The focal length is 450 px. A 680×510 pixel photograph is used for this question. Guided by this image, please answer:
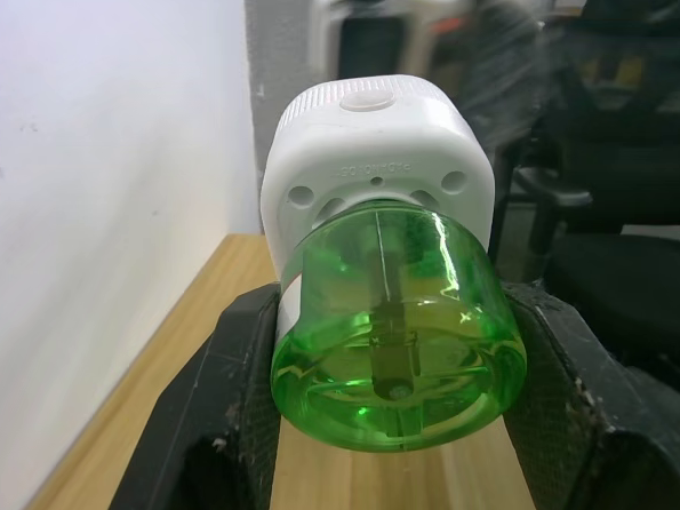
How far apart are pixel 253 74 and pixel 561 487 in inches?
26.43

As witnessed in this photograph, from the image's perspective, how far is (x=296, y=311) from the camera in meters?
0.07

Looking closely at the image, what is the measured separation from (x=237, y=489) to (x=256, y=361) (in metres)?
0.02

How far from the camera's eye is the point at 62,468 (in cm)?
28.0

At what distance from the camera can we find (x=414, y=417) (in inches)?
3.03

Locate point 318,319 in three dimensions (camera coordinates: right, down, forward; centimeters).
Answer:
(-0.3, 1.0, 6.9)

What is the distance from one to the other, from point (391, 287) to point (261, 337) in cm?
2.2

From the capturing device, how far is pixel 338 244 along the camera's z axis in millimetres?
78

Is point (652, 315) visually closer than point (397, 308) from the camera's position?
No

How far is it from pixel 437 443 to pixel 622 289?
3.148ft

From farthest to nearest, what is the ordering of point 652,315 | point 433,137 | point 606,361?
point 652,315 → point 433,137 → point 606,361

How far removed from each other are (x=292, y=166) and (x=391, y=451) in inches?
2.28

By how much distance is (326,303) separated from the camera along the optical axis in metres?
0.07

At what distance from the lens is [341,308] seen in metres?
0.07

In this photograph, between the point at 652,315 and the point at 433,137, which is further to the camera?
the point at 652,315

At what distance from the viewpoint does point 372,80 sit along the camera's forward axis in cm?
11.4

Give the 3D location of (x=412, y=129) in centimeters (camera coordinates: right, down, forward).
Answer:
(1.4, -2.5, 8.9)

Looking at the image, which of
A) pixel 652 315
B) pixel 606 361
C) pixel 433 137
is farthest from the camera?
pixel 652 315

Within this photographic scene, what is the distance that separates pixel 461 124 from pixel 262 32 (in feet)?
2.02

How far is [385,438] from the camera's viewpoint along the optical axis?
0.258ft

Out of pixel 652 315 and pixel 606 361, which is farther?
pixel 652 315

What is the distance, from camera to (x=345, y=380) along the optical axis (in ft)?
0.23

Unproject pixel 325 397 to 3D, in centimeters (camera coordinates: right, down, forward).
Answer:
(-0.2, 2.3, 7.3)
